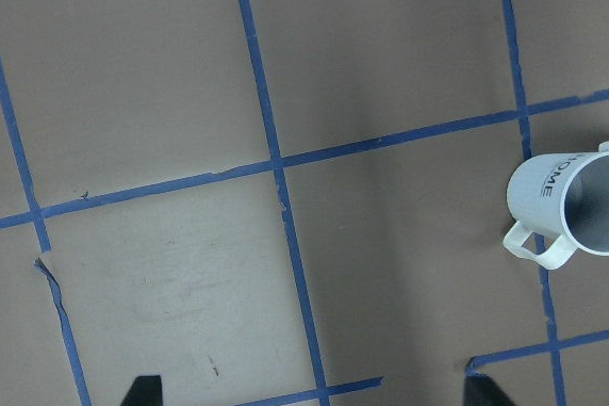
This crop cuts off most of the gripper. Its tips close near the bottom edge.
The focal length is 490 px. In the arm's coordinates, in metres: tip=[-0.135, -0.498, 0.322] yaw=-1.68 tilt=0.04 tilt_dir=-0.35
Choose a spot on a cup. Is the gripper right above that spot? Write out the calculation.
Cup: at (558, 192)
Spot straight below the gripper: (283, 243)
Offset right in the picture ≈ 0.217 m
Offset up in the picture ≈ 0.048 m
Picture right, in the arm's axes = (cos(yaw), sin(yaw)) = (cos(-1.68), sin(-1.68)) = (-0.109, -0.994)
Picture up, in the arm's axes = (-sin(yaw), cos(yaw)) = (0.994, -0.109)
Move = offset right × picture right + offset up × picture up = 0.217 × (-0.109, -0.994) + 0.048 × (0.994, -0.109) = (0.024, -0.221) m
New position = tip + move = (-0.135, -0.498) + (0.024, -0.221) = (-0.111, -0.719) m
Length of the move = √(0.024² + (-0.221)²) = 0.222 m
Lined up (within 0.02 m)? 0.222 ≥ 0.02, so no
